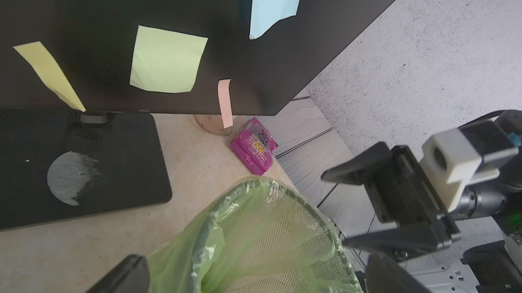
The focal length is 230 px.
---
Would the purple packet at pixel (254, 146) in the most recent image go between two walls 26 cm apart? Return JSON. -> {"result": true}
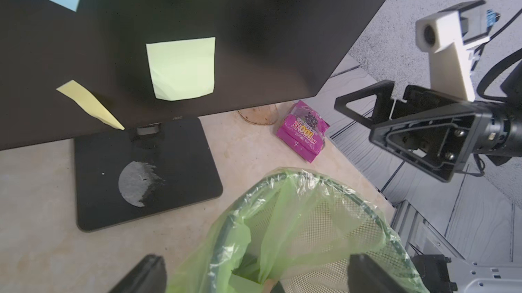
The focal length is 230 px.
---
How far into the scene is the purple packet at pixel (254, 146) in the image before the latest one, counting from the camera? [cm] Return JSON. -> {"result_cm": 66.1}
